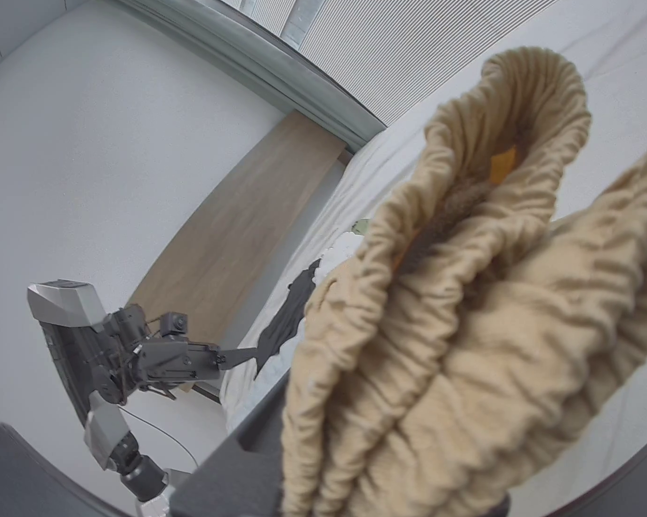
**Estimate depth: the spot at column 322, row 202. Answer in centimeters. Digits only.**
128

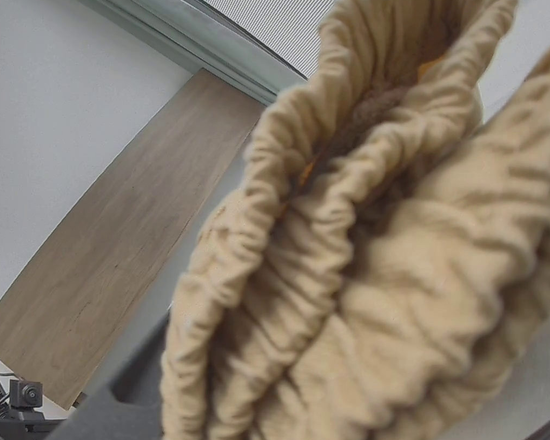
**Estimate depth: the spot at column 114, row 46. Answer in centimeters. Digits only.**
104

